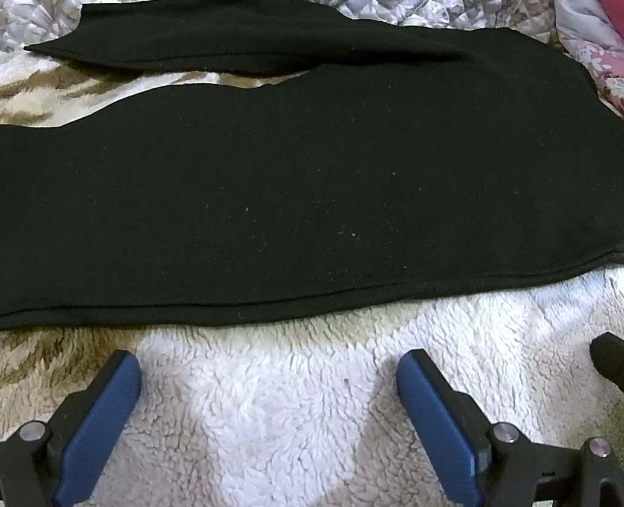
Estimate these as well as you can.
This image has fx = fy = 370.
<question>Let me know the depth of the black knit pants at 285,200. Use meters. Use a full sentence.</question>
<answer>The image puts the black knit pants at 285,200 at a depth of 0.144 m.</answer>
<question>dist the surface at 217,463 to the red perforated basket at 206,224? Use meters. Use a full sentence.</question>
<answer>The camera can't see the red perforated basket from here.</answer>
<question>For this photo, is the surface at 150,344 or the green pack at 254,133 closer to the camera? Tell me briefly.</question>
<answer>This photo doesn't show any green pack.</answer>
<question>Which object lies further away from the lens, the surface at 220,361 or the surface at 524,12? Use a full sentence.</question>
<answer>Between the surface at 524,12 and the surface at 220,361, the one that lies farther from the camera is the surface at 524,12.</answer>
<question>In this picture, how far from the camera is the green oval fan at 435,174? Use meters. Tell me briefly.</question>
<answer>I can't spot any green oval fan.</answer>
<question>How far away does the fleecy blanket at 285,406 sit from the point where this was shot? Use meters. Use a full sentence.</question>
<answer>The camera is separated from the fleecy blanket at 285,406 by 0.102 m.</answer>
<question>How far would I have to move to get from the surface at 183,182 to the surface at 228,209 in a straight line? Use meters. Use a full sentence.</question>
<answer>A straight line from the surface at 183,182 to the surface at 228,209 would be 0.026 m long.</answer>
